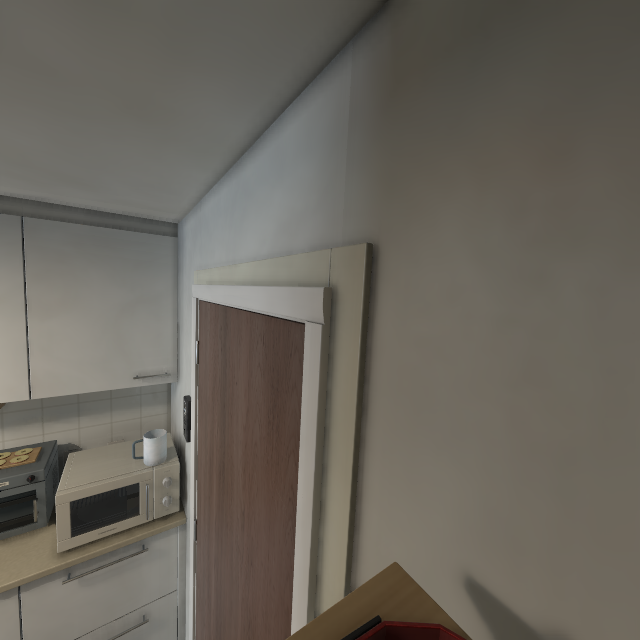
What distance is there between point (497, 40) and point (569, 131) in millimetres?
107

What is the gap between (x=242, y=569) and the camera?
717mm

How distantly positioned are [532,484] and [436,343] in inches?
5.03

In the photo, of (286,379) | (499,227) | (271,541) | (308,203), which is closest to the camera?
(499,227)

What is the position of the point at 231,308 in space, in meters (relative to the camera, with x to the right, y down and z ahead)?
(-0.236, -0.031, 0.766)

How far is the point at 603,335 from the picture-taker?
182mm

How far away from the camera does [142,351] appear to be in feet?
4.93

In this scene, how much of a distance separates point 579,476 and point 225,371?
0.77m

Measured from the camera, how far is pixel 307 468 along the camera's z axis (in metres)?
0.42

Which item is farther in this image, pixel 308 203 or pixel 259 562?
pixel 259 562

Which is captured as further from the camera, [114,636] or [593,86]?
[114,636]

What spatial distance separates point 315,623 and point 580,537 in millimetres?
187

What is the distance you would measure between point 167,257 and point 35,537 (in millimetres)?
1394

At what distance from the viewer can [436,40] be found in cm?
27.6

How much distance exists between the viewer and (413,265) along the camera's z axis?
11.86 inches

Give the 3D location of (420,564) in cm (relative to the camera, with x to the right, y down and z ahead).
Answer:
(10.4, 25.4, 29.8)

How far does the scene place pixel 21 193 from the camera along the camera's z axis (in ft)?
3.76

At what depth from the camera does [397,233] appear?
318 mm

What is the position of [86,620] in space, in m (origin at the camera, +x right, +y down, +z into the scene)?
(-1.020, 1.313, 1.255)

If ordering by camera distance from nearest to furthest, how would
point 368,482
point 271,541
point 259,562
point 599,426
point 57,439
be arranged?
point 599,426 → point 368,482 → point 271,541 → point 259,562 → point 57,439

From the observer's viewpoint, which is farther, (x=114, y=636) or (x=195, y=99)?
(x=114, y=636)

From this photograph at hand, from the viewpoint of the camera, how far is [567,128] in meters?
0.20

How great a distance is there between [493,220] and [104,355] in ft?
5.59
